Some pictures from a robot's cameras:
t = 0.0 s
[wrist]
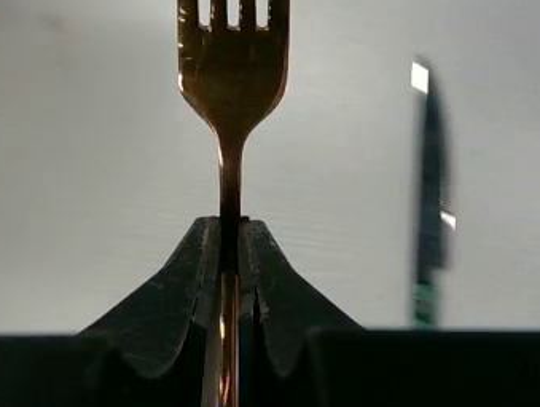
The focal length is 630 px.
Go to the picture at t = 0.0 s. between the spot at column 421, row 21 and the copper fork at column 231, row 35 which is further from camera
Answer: The spot at column 421, row 21.
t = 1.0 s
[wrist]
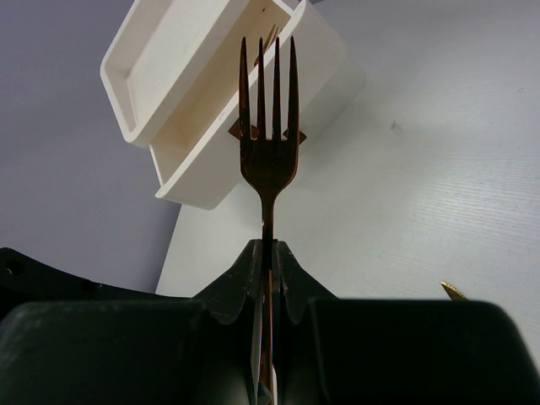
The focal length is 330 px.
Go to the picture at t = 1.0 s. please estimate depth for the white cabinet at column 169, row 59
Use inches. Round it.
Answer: 17 inches.
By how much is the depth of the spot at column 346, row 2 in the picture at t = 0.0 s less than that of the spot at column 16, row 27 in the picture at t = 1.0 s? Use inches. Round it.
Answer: 9 inches.
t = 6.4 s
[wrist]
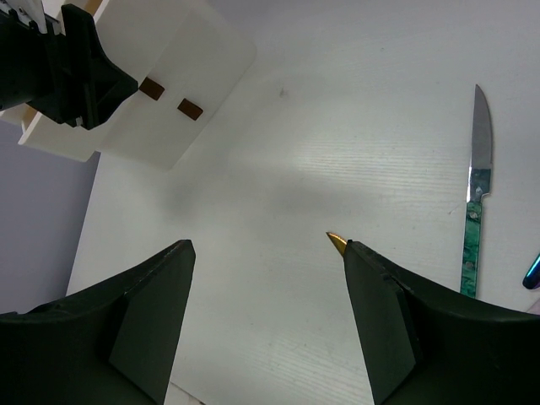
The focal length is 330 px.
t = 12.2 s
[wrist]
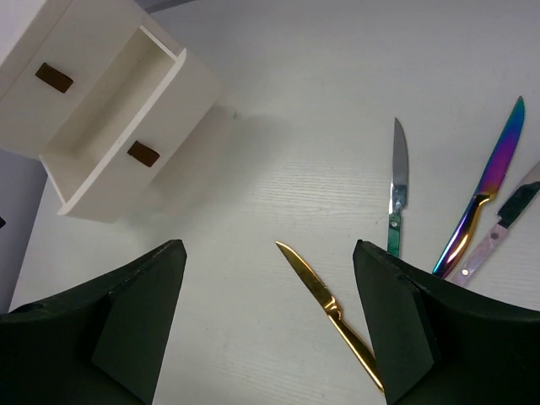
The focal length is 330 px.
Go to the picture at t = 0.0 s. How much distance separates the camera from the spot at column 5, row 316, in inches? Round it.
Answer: 15 inches.
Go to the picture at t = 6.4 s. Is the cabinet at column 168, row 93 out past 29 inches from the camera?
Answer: No.
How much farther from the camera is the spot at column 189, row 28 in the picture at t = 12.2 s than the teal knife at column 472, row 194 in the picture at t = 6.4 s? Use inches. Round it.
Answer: 13 inches.
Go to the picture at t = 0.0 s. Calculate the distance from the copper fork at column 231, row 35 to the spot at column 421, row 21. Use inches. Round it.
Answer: 9 inches.
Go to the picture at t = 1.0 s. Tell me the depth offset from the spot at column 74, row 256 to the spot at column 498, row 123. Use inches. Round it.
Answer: -12 inches.
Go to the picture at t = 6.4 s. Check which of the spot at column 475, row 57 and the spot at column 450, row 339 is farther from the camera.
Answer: The spot at column 475, row 57.
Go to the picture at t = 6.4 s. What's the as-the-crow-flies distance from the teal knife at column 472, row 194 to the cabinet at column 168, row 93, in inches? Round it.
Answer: 16 inches.
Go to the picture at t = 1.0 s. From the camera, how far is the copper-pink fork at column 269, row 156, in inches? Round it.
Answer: 5 inches.
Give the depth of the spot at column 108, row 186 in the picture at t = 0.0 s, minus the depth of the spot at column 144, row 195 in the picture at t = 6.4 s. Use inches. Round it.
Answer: -10 inches.
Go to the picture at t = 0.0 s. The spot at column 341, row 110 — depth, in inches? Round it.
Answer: 13 inches.
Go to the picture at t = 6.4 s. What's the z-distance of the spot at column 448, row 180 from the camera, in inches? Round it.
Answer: 13 inches.
